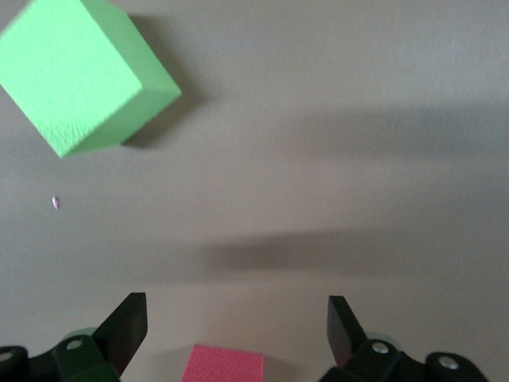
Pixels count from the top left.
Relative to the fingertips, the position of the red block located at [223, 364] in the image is lower.
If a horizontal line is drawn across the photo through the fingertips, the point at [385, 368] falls below it.
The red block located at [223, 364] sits 10.7cm from the gripper's fingertips.
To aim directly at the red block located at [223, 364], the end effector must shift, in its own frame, down.
